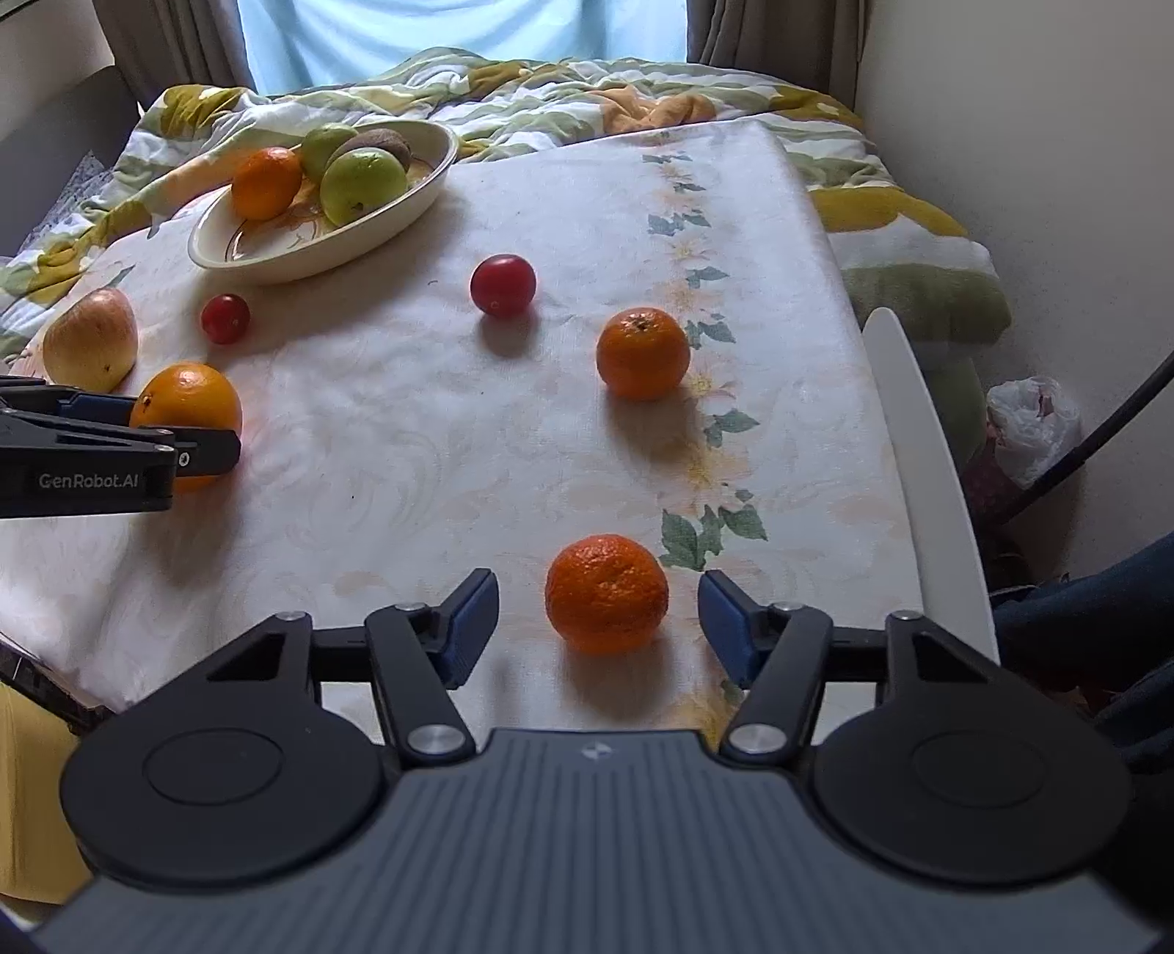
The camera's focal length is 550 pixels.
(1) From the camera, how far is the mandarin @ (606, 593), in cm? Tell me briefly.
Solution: The camera sees the mandarin @ (606, 593) at a depth of 14.2 cm.
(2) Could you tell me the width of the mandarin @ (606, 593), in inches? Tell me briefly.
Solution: The mandarin @ (606, 593) measures 1.4 in across.
